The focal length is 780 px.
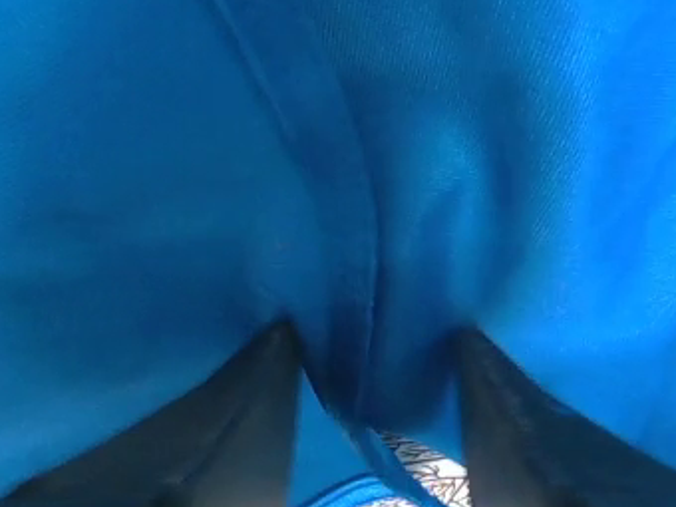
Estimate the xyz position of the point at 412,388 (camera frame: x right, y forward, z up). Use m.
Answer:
(0.015, 0.153, -0.026)

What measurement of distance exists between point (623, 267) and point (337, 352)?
5.6 centimetres

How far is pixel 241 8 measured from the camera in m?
0.116

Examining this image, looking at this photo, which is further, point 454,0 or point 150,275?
point 150,275

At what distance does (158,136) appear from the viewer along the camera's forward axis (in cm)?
12.8

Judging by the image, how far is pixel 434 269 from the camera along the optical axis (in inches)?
5.47

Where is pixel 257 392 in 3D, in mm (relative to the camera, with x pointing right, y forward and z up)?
(-11, 108, -19)

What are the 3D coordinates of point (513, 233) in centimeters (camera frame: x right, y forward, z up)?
(3.1, 13.6, 0.4)

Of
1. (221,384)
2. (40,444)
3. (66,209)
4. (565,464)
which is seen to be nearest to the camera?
(565,464)

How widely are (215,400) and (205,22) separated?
0.056m

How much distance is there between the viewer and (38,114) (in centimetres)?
12.4

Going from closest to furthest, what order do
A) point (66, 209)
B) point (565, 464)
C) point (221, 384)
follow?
point (565, 464) < point (221, 384) < point (66, 209)

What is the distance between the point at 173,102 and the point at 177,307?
39mm

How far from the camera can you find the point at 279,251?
0.458 feet

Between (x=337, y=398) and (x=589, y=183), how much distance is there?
0.063 m

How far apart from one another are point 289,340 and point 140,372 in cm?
3.5

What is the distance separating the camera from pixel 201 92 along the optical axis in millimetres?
124

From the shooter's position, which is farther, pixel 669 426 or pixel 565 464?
pixel 669 426

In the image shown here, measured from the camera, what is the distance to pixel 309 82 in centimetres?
12.2

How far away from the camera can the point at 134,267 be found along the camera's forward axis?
14.1 centimetres

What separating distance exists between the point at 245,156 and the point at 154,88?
0.059ft

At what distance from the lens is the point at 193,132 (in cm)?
12.8

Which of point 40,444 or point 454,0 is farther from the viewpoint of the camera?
point 40,444
